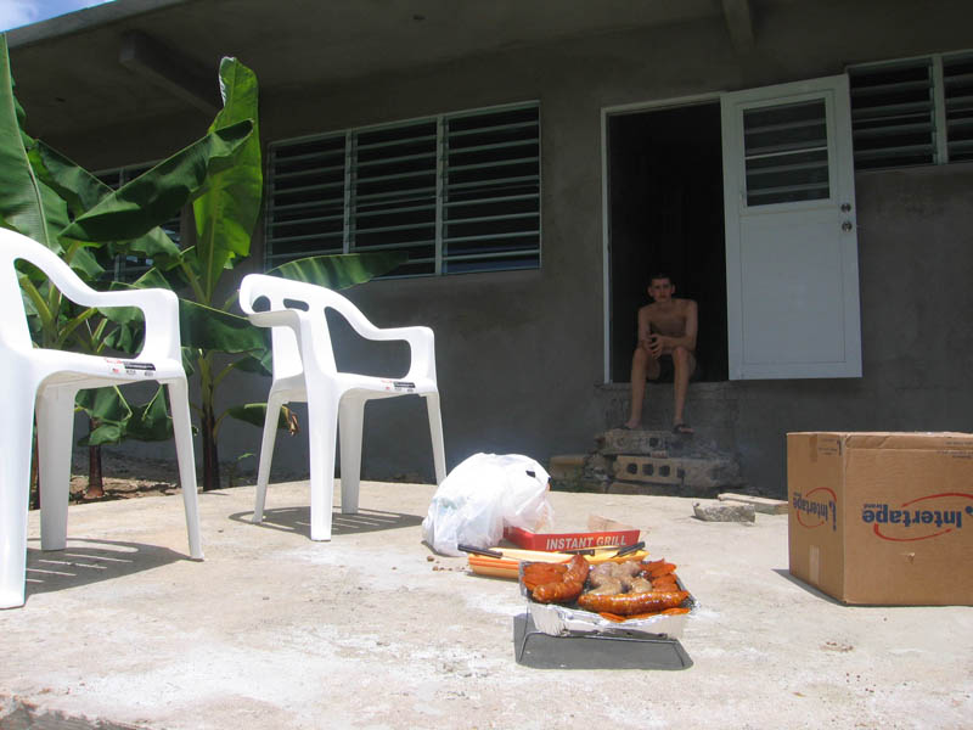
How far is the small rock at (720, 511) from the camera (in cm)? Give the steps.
Endpoints: (693, 510), (755, 512)
Physical size ≈ 26.6 cm
Size in pixels = √((755 − 693)² + (512 − 510)²) = 62 px
Focal length ≈ 800 px
Depth = focal length × physical size / size in pixels = 800 × 26.6 / 62 = 343.2 cm
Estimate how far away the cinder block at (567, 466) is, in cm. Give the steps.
Endpoints: (547, 466), (585, 466)
Physical size ≈ 25.2 cm
Size in pixels = 585 − 547 = 38 px
Depth = focal length × physical size / size in pixels = 800 × 25.2 / 38 = 530.5 cm
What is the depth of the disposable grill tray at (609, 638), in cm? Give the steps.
Endpoints: (515, 645), (685, 650)
Physical size ≈ 33.9 cm
Size in pixels = √((685 − 515)² + (650 − 645)²) = 170 px
Depth = focal length × physical size / size in pixels = 800 × 33.9 / 170 = 159.5 cm
